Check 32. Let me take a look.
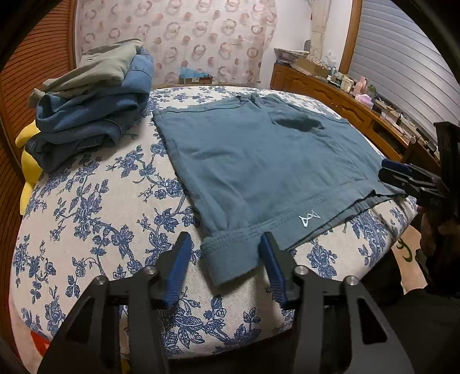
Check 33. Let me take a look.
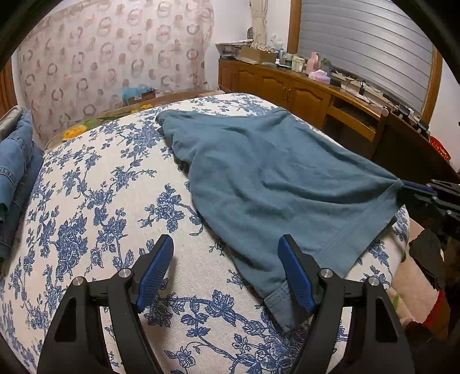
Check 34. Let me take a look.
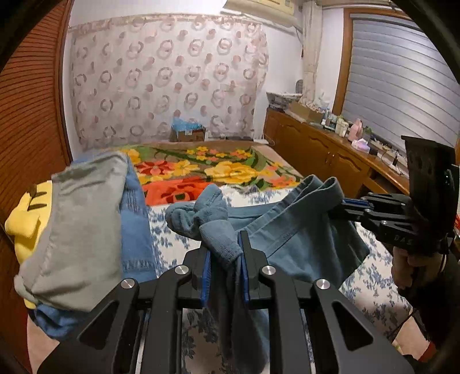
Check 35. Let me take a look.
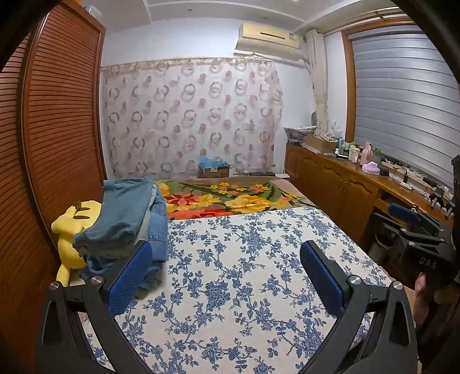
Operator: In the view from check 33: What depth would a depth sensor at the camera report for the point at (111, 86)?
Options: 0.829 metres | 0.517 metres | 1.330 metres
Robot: 1.330 metres
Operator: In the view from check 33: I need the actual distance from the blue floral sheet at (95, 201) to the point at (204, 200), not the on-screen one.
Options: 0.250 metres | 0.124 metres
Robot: 0.124 metres
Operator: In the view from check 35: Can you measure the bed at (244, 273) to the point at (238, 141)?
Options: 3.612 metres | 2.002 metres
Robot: 2.002 metres
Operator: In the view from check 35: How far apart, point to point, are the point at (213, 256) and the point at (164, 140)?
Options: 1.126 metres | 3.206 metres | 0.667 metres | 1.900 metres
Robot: 1.900 metres
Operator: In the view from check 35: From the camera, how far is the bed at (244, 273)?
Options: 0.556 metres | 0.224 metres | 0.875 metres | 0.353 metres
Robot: 0.353 metres
